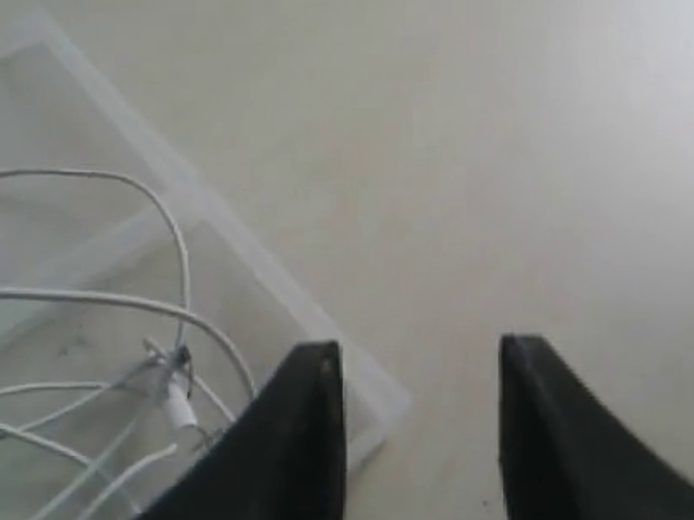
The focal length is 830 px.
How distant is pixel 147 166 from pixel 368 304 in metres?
0.09

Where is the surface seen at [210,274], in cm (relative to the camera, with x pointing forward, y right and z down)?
(25.8, -4.1, 0.4)

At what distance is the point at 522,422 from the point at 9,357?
7.04 inches

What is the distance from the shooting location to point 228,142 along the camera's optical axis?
28.2cm

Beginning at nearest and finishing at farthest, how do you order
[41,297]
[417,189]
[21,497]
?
[21,497] → [41,297] → [417,189]

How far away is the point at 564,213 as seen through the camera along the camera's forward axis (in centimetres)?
28.4

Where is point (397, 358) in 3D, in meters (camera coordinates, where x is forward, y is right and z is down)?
(0.252, 0.015, 0.029)

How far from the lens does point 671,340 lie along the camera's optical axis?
0.27 metres

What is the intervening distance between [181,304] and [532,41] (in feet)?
0.57

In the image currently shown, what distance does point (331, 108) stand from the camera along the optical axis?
0.965ft

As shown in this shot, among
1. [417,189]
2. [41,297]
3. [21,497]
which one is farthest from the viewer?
[417,189]

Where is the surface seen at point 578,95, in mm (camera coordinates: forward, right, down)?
(312, 89, -63)

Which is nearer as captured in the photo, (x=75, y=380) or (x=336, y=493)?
(x=336, y=493)

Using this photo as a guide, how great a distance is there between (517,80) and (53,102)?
166mm

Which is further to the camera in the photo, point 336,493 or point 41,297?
point 41,297

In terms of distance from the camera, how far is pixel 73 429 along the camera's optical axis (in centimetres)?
23.3

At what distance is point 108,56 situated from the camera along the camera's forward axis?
293 mm

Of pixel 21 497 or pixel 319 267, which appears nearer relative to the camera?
pixel 21 497

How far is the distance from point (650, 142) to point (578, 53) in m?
0.05

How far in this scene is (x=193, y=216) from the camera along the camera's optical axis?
26.7 centimetres

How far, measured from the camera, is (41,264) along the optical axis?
25.4 cm

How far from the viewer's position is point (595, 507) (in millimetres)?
75

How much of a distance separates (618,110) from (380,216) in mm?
109
